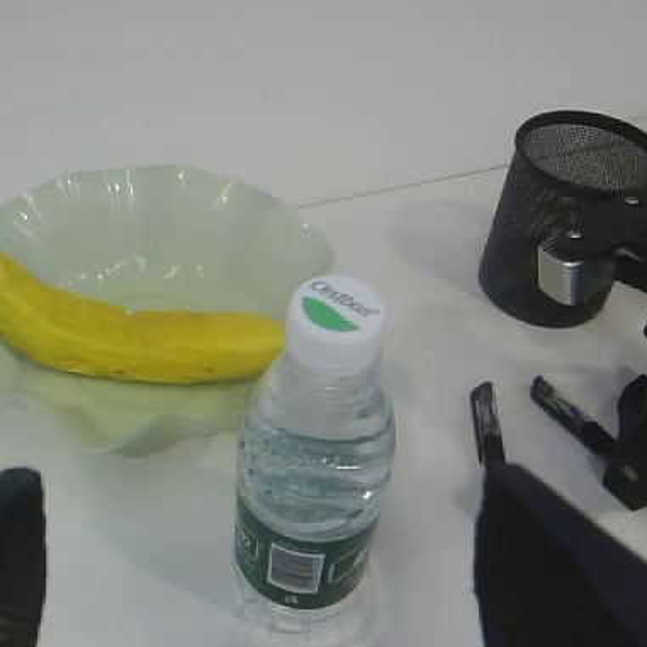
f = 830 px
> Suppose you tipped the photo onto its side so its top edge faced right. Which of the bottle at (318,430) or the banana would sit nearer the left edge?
the bottle
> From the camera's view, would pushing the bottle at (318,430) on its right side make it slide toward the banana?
yes
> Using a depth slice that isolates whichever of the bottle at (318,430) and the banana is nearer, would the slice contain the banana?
no
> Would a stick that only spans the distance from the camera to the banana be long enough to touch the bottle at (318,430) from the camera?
yes
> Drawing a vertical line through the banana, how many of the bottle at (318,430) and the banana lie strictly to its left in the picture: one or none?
none
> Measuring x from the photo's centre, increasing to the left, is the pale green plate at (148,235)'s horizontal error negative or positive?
positive
